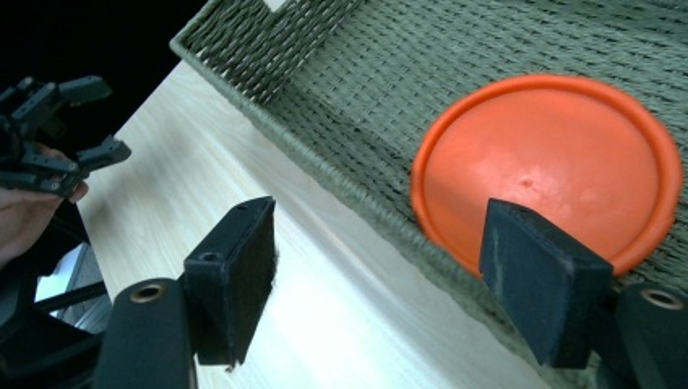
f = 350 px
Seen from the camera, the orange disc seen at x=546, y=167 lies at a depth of 22.4 centimeters.
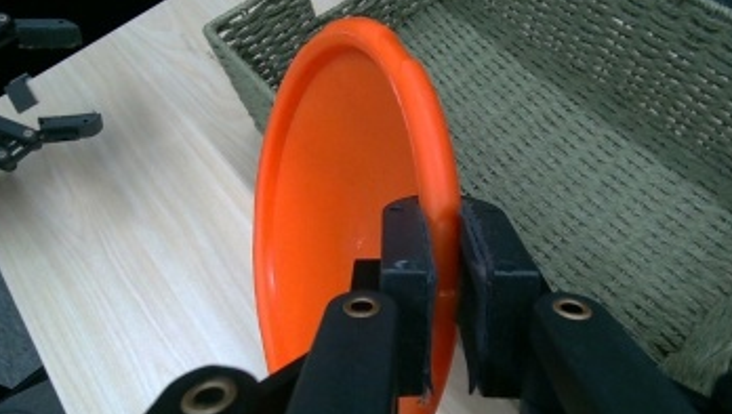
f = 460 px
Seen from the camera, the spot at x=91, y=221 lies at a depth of 42.5 centimeters.
